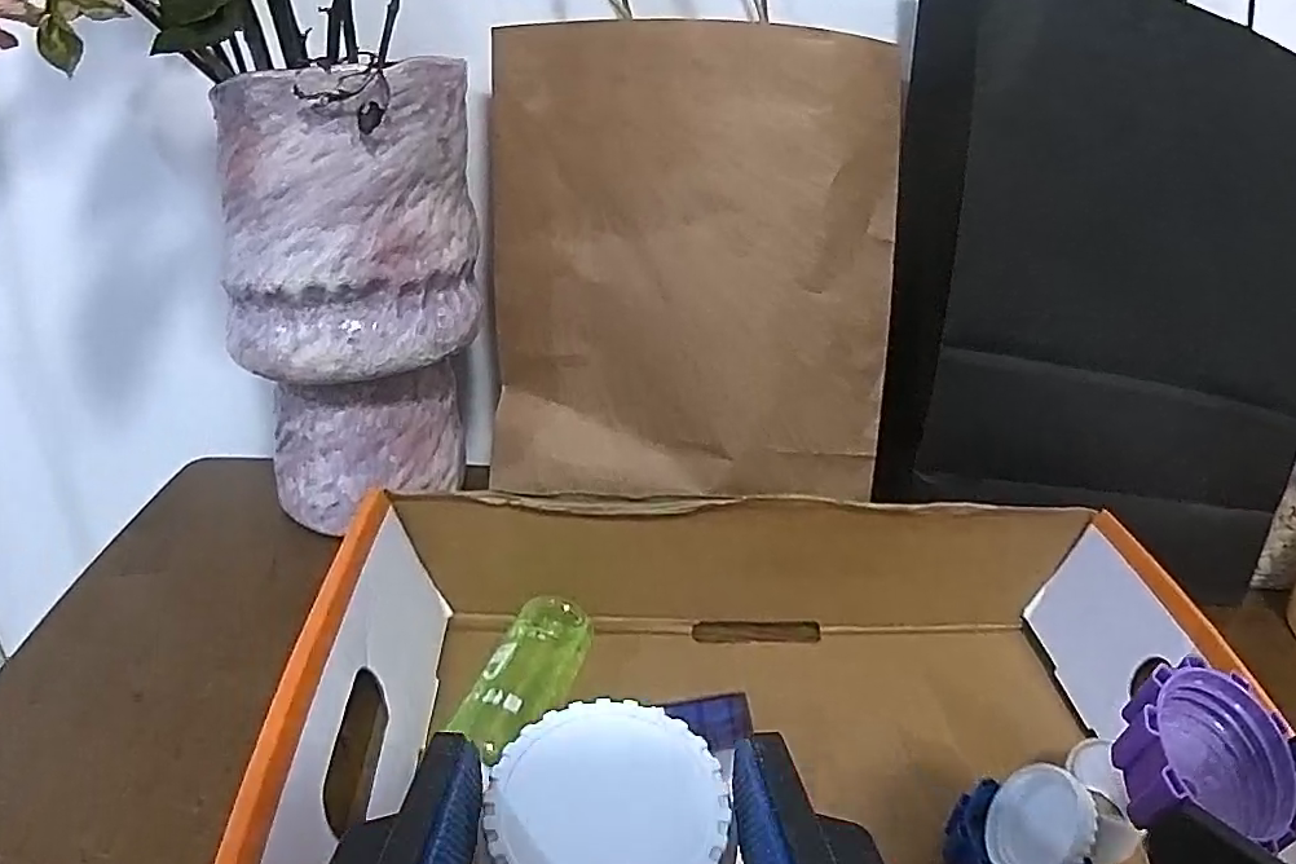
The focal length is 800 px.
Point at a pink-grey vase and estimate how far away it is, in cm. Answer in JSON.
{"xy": [347, 230], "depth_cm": 30.6}
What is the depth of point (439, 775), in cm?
10.4
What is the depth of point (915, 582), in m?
0.336
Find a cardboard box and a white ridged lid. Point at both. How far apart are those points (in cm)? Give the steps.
Cardboard box: pixel (921, 651), depth ≈ 33.8 cm
White ridged lid: pixel (605, 814), depth ≈ 10.8 cm
Gap across the image ≈ 14.3 cm
Depth gap = 33.8 - 10.8 = 23.0 cm
Straight-line distance = √(gap across the image² + depth gap²) = √(14.3² + 23.0²) = 27.1 cm
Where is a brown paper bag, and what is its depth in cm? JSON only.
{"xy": [691, 184], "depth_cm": 34.6}
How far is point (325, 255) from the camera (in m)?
0.308
